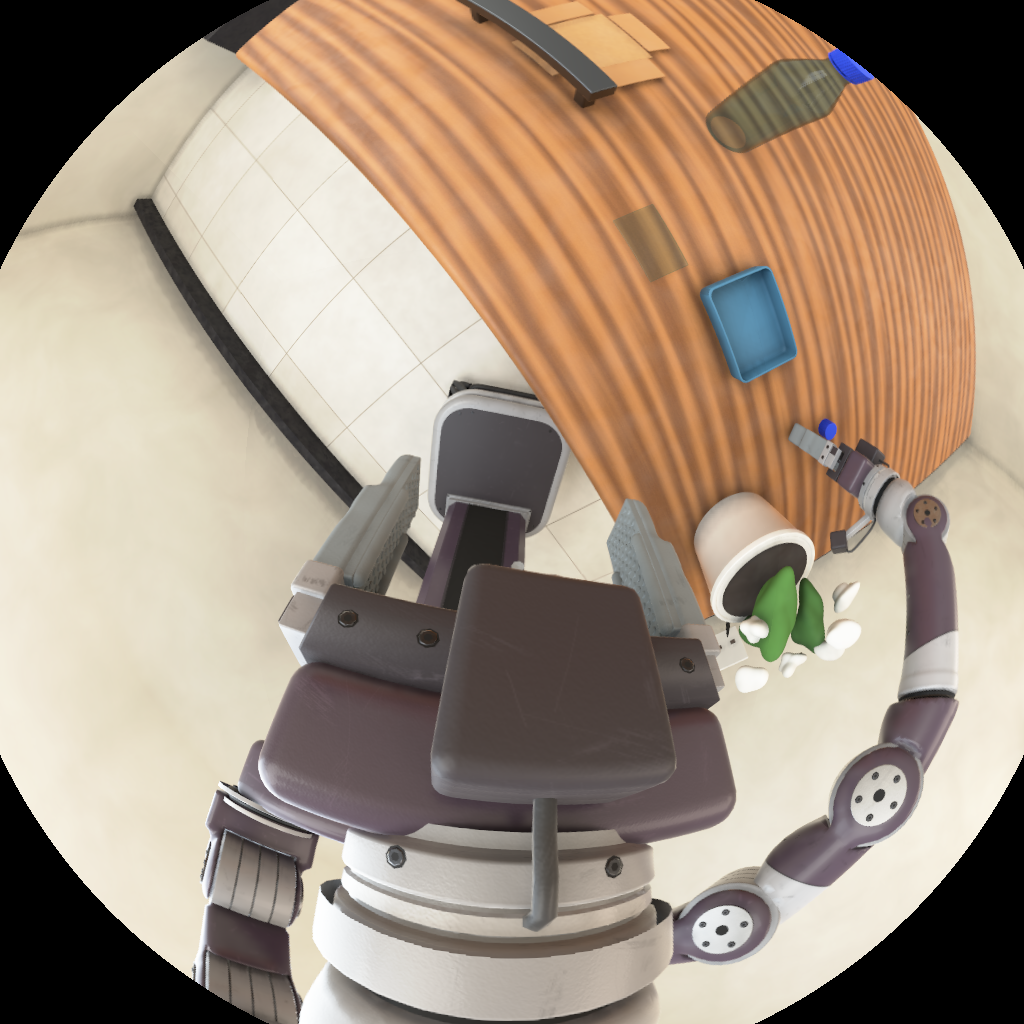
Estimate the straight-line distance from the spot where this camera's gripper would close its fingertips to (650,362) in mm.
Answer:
294

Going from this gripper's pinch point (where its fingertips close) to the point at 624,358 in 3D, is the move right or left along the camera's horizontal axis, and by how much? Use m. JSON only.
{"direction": "right", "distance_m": 0.123}

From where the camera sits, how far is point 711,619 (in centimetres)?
165.0

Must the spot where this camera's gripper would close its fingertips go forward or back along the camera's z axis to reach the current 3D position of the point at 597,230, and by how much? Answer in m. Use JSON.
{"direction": "forward", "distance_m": 0.105}

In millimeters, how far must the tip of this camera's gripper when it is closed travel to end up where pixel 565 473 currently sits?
1129

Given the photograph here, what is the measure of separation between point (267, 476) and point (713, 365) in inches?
52.75

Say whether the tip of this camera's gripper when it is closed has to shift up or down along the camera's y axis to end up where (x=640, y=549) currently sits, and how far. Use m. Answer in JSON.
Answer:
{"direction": "down", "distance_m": 0.019}

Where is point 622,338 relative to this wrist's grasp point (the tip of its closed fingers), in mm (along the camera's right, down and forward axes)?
(119, -188, 173)

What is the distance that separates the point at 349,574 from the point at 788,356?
0.485 m

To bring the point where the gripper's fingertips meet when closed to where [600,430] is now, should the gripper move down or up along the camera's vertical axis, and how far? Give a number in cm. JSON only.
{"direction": "up", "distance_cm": 9.4}

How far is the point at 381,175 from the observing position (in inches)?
8.85

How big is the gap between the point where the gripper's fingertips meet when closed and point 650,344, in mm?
296

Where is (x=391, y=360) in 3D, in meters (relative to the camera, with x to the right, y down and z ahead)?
(-0.412, -0.518, 1.040)

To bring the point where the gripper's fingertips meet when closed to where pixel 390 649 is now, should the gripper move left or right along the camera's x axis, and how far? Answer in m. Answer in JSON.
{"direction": "left", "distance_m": 0.028}

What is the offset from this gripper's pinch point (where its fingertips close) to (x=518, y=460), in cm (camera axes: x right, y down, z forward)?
(1.5, -14.3, 81.2)

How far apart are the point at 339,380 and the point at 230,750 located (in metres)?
1.242

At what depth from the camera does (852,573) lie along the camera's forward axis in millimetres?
1179

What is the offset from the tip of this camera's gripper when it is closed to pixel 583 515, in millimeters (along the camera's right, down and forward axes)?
(286, 19, 1207)

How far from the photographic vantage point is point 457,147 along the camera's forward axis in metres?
0.209

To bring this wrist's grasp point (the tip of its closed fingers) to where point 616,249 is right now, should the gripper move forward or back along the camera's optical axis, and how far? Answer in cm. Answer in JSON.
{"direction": "forward", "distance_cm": 11.6}
